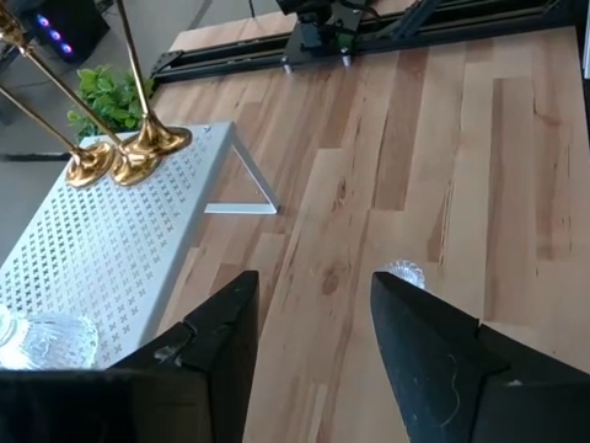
Compute the distance from the fingertips to the gold candle stick holder at 92,159.
[1] 7 in
[2] 11 in
[3] 17 in
[3] 17 in
